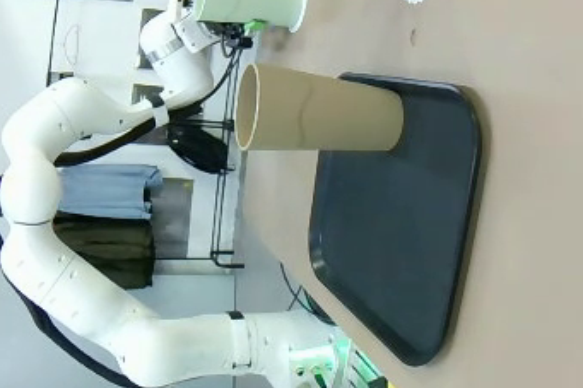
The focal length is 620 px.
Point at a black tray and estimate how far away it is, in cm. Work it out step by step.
Location: (390, 217)
Opposite edges: (374, 334), (410, 81)
Span in pixels = sqrt((410 - 374)^2 + (334 - 81)^2) = 256 px
Real span: about 26.4 cm
Distance = focal length * real span / span in pixels = 620 * 26.4 / 256 = 63.9 cm
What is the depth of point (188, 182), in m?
4.414
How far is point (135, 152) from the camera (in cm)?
420.9
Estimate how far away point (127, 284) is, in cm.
410.4
